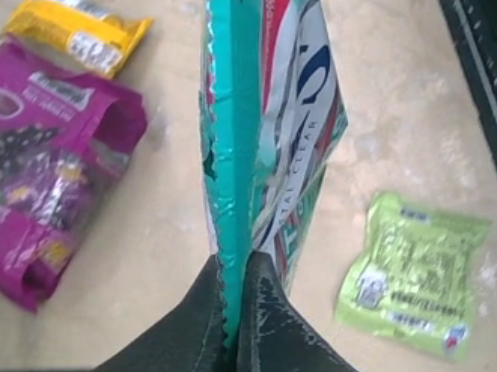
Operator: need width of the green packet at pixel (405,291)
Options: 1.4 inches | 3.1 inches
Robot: 3.1 inches
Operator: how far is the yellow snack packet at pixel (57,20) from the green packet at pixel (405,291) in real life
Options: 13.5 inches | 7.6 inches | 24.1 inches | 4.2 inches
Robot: 13.5 inches
